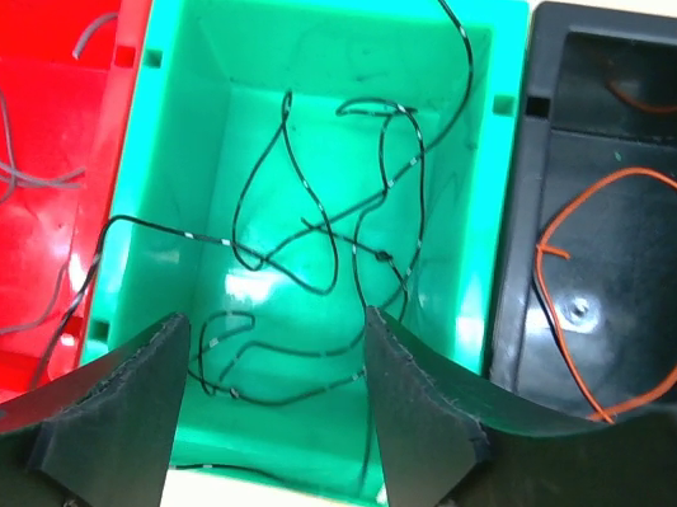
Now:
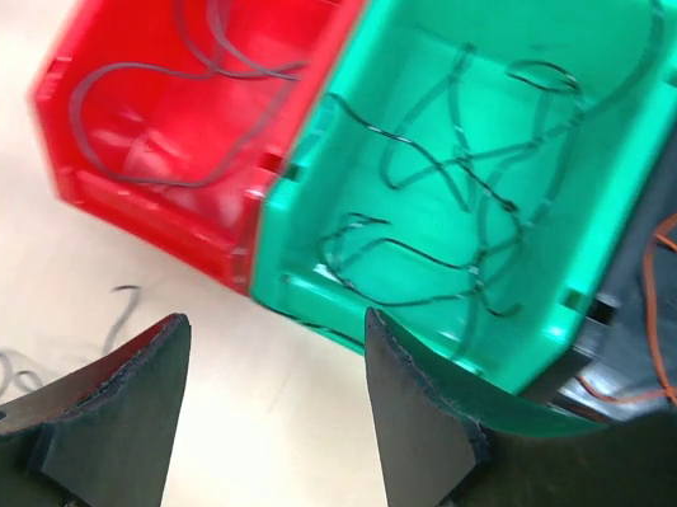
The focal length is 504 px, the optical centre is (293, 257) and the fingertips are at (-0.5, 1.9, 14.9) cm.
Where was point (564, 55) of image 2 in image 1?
[389, 83]
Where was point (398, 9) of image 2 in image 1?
[173, 89]
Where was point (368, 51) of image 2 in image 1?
[154, 153]
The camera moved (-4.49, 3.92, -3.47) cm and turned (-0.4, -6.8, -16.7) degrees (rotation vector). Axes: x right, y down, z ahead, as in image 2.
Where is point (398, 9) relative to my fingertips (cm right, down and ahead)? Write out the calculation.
Match in image 1: (173, 89)
Lens distortion: small
Corrected for the turn = (173, 89) rotated by (0.4, 6.8, 16.7) degrees = (286, 69)
Disparity in x = 286 - 398 = -112 px
Pixels from centre = 286 - 293 = -7 px
Depth = (focal length * move right - pixels from centre * move ahead) / disparity = (504 * (-4.49) - (-7) * (-3.47)) / (-112) = (-2262.96 - 24.29) / (-112) = -2287.25 / (-112) = 20.4 cm
Right of the camera = (x - centre x) * depth / focal length = (398 - 293) * 20.4 / 504 = 4.2 cm
Down from the camera = (y - centre y) * depth / focal length = (9 - 257) * 20.4 / 504 = -10.0 cm
From the fingertips = (right, down, depth) - fingertips = (4.2, -10.0, 20.4) - (-0.5, 1.9, 14.9) = (4.7, -11.9, 5.5) cm
Would closing now pinch that exact spot? no
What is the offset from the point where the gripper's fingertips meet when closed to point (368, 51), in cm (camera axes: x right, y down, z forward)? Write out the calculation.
Match in image 1: (154, 153)
Lens distortion: small
Corrected for the turn = (154, 153) rotated by (0.4, 6.8, 16.7) degrees = (251, 125)
Disparity in x = 251 - 368 = -117 px
Pixels from centre = 251 - 293 = -42 px
Depth = (focal length * move right - pixels from centre * move ahead) / disparity = (504 * (-4.49) - (-42) * (-3.47)) / (-117) = (-2262.96 - 145.74) / (-117) = -2408.7 / (-117) = 20.6 cm
Right of the camera = (x - centre x) * depth / focal length = (368 - 293) * 20.6 / 504 = 3.1 cm
Down from the camera = (y - centre y) * depth / focal length = (51 - 257) * 20.6 / 504 = -8.4 cm
From the fingertips = (right, down, depth) - fingertips = (3.1, -8.4, 20.6) - (-0.5, 1.9, 14.9) = (3.6, -10.3, 5.7) cm
Would closing now pinch that exact spot? no
